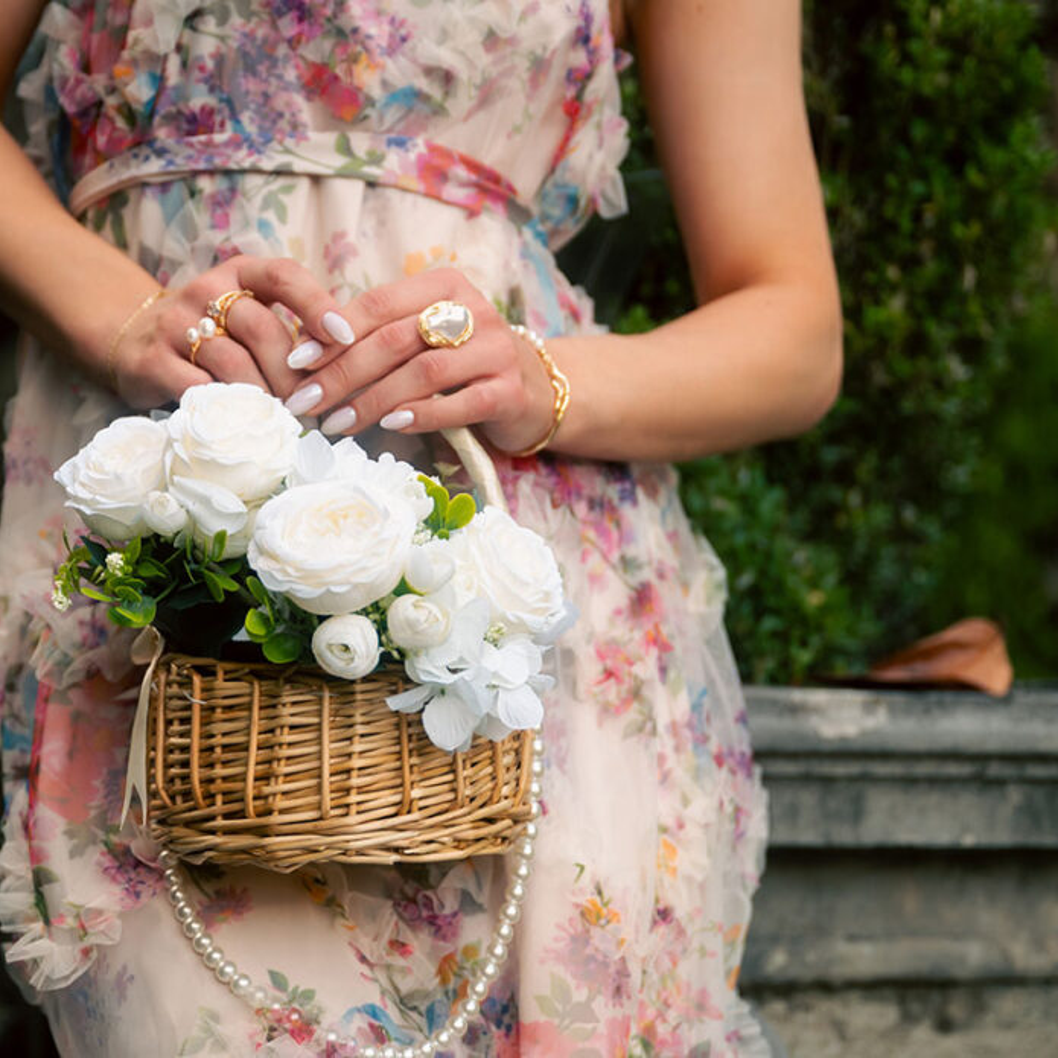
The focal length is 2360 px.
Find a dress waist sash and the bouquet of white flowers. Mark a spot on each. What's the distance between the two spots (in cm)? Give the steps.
Dress waist sash: at (314, 160), depth ~ 141.0 cm
Bouquet of white flowers: at (312, 560), depth ~ 113.5 cm
Difference in the image plane ~ 23.5 cm
Depth difference = 141.0 - 113.5 = 27.5 cm
Straight-line distance = sqrt(difference in the image plane**2 + depth difference**2) = sqrt(23.5**2 + 27.5**2) = 36.2 cm
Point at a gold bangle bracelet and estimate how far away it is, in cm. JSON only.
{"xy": [556, 388], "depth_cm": 137.2}
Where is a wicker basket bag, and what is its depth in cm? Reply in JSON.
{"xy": [317, 761], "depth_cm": 116.5}
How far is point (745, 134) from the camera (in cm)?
151.7
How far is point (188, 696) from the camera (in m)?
1.183
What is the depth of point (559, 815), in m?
1.359
